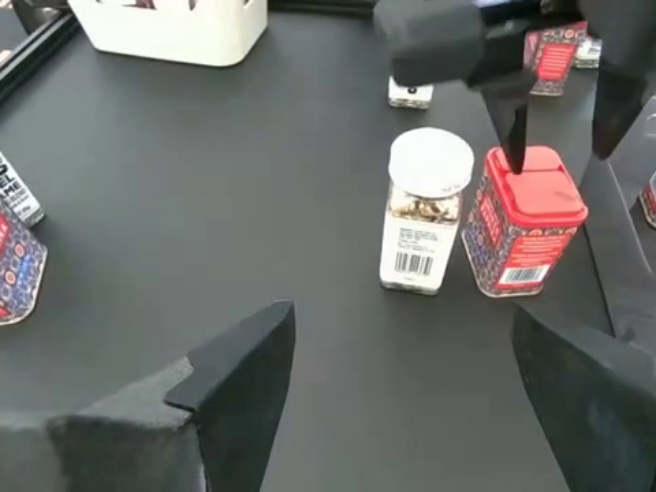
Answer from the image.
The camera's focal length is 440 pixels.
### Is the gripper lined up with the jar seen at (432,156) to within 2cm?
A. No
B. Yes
A

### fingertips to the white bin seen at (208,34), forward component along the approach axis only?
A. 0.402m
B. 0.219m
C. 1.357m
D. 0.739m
A

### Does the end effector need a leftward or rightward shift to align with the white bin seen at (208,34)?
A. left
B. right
A

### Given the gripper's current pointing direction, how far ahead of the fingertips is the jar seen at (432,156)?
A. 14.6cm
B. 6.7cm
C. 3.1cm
A

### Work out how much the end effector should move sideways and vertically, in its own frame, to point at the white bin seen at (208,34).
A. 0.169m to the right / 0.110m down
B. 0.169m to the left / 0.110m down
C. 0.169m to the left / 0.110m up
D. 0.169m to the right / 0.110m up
C

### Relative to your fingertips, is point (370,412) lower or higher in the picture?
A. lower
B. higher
A

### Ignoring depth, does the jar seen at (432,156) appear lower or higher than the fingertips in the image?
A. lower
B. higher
B

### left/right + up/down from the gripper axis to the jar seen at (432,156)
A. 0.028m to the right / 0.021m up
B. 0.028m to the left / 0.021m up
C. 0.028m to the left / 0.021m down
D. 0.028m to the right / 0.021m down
A

